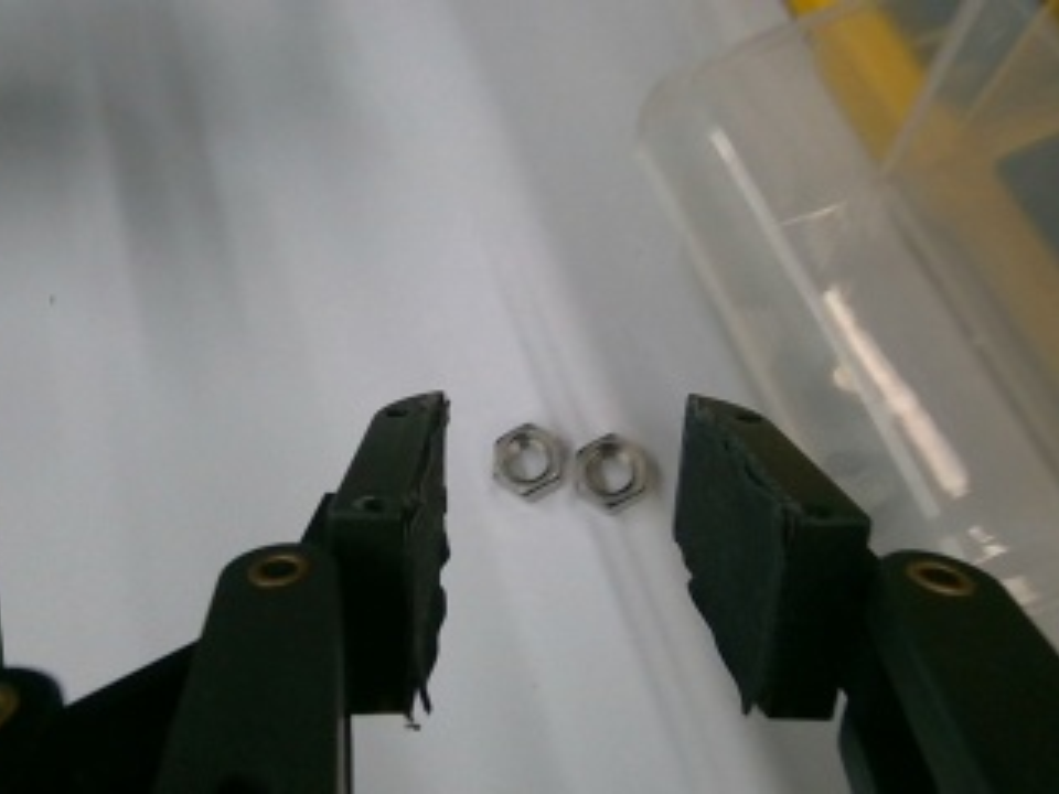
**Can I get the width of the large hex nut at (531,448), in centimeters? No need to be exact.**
2 centimeters wide.

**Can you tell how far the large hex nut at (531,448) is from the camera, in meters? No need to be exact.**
The large hex nut at (531,448) sits about 0.23 meters away.

